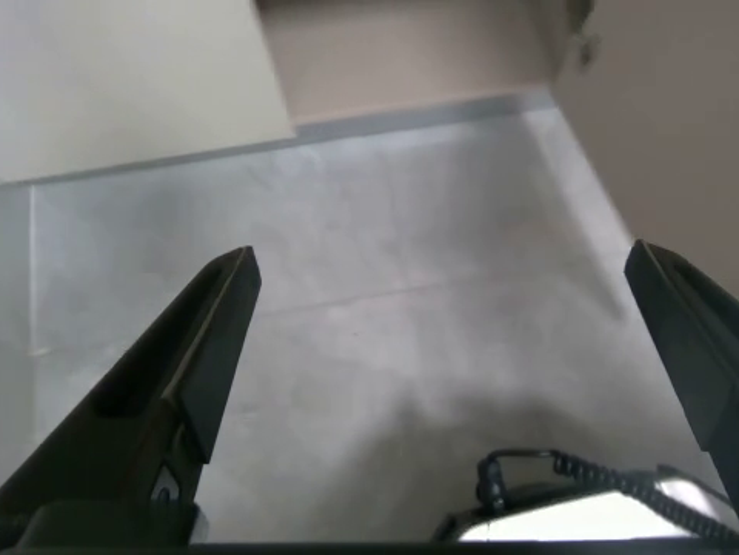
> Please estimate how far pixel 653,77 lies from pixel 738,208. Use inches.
~6.4 inches
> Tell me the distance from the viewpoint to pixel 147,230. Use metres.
~0.792 metres
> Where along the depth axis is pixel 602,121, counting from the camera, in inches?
~23.8 inches
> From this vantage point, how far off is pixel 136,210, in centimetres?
~80.0 centimetres
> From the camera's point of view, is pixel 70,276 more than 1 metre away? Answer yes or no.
No
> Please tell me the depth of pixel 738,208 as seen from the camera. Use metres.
~0.443 metres
